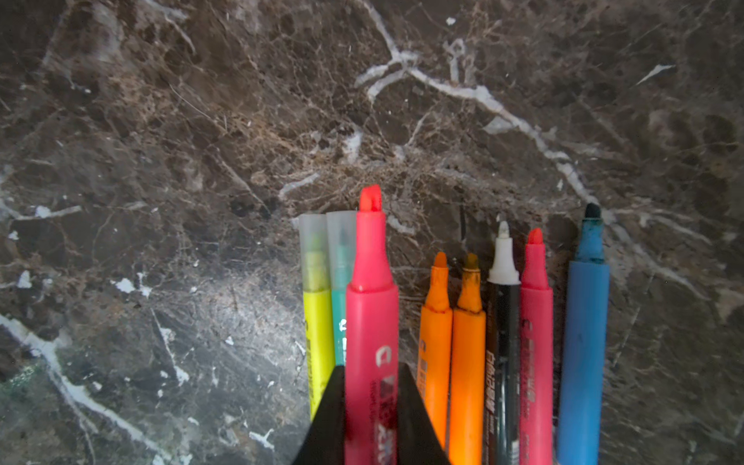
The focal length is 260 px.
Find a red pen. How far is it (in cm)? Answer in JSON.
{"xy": [536, 378], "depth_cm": 12.0}
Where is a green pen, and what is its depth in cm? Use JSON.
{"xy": [342, 220], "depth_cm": 12.5}
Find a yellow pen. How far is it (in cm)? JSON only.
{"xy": [314, 231], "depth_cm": 12.7}
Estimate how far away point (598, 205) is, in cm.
12.1
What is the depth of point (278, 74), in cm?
13.9
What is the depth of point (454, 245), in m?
0.135
